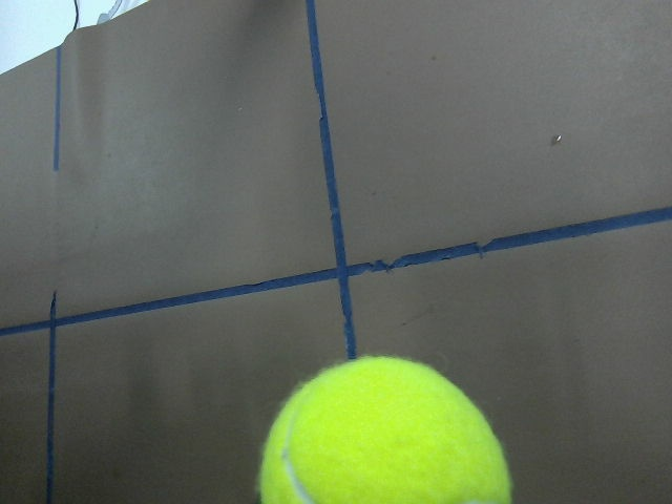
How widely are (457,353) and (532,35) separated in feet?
0.93

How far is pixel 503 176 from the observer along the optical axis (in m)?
0.41

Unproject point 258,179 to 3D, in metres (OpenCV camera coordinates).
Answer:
(-0.083, -0.076, 0.515)

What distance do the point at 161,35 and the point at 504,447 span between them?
0.60 metres

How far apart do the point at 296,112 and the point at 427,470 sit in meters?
0.44

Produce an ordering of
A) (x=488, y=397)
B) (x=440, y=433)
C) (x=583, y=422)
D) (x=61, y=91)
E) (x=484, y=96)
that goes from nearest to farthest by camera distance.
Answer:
(x=440, y=433), (x=583, y=422), (x=488, y=397), (x=484, y=96), (x=61, y=91)

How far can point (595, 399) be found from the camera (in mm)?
359

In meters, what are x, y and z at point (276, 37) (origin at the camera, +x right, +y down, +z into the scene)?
(-0.067, -0.235, 0.535)

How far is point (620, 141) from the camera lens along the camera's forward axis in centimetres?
38.0

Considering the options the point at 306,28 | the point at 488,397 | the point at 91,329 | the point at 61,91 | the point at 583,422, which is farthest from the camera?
the point at 61,91

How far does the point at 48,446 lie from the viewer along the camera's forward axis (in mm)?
575

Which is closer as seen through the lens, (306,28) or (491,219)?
(491,219)

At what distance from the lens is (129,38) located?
2.077ft

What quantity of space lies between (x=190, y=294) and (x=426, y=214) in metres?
0.27

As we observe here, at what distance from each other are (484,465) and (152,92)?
0.59 metres

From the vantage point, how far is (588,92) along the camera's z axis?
395 millimetres

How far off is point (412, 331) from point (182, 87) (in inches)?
15.65

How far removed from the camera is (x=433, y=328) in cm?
41.6

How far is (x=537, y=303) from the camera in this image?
0.39m

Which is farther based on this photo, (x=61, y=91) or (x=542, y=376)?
(x=61, y=91)

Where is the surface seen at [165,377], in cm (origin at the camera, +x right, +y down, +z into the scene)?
(-18.5, 13.7, 52.3)

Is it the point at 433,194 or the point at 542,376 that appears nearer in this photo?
the point at 542,376

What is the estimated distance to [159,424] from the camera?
0.52 meters
